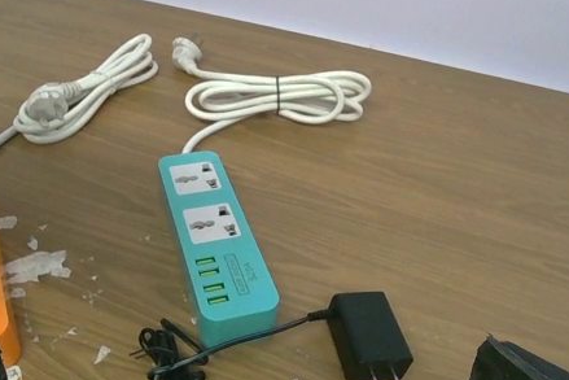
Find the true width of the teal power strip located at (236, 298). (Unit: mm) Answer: about 49 mm
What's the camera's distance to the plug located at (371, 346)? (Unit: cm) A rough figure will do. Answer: about 29 cm
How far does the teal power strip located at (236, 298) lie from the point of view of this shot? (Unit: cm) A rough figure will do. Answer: about 30 cm
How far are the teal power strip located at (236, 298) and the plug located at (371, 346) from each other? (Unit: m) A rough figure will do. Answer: about 0.08 m
